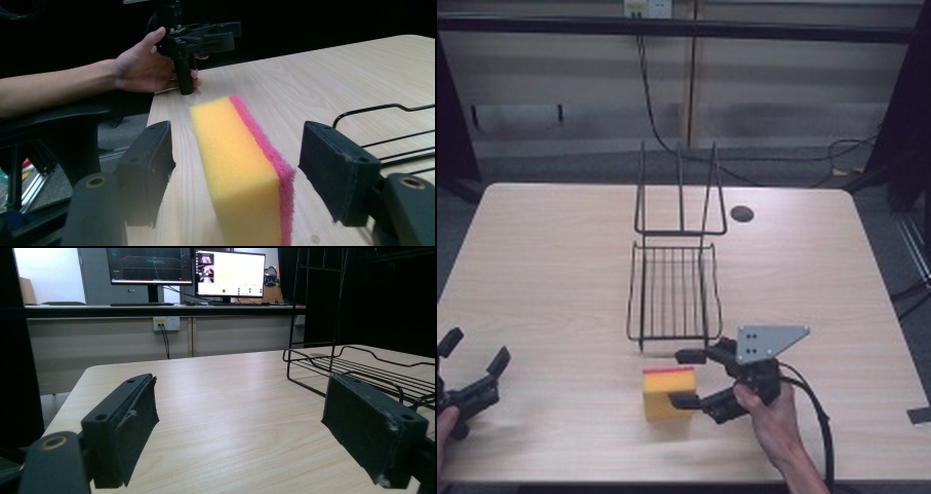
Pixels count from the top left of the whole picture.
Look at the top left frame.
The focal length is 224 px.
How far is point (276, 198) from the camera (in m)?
0.082
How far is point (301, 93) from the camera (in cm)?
34.9
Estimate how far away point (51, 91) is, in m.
0.375
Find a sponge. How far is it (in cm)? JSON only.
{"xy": [241, 165], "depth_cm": 8.5}
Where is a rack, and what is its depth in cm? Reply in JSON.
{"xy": [390, 134], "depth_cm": 24.4}
